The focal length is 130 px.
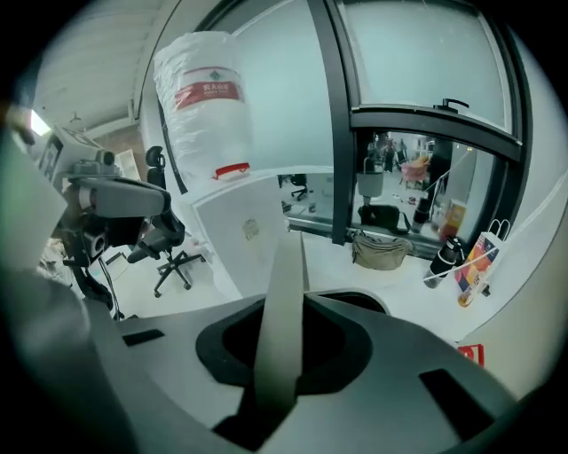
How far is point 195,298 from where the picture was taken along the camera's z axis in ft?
3.09

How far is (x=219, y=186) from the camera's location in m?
0.34

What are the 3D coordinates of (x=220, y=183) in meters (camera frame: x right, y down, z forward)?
(-0.191, -0.129, 0.357)

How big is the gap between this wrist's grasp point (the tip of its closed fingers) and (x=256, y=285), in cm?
41.6

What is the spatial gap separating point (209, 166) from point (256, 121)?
697 mm

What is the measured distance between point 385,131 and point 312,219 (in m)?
0.71

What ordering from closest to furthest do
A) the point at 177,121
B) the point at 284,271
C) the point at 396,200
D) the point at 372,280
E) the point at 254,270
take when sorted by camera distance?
1. the point at 284,271
2. the point at 177,121
3. the point at 254,270
4. the point at 372,280
5. the point at 396,200

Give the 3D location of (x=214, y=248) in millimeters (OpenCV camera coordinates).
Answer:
(-183, 55, 316)

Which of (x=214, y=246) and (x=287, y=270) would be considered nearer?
(x=287, y=270)

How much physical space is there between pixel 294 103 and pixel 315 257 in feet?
2.86

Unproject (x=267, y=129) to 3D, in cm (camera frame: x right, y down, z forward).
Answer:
(-12.2, -63.9, 75.5)

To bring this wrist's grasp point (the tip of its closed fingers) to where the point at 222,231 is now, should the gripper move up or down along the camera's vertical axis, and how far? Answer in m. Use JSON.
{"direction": "up", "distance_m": 0.041}

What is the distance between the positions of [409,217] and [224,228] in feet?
3.41

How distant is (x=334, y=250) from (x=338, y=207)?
0.24 metres

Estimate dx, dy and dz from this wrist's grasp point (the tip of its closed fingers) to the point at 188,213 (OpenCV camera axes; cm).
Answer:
(-24.6, -9.0, 19.7)

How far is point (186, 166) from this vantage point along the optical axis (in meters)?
0.31

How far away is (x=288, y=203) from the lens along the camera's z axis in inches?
49.26

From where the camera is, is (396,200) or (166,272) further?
(166,272)

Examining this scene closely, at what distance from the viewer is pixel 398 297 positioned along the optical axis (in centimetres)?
44.2

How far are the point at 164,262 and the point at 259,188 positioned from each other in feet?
5.97

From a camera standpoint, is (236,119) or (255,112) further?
(255,112)

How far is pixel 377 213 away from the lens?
80.8 centimetres

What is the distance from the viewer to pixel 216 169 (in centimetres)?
32.7

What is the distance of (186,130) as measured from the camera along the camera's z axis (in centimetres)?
24.8

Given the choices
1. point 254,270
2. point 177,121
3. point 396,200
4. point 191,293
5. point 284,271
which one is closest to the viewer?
point 284,271

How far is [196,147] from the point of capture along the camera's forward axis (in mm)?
281

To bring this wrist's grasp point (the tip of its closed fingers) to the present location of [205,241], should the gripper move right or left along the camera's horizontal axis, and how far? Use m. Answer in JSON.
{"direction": "left", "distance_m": 0.206}
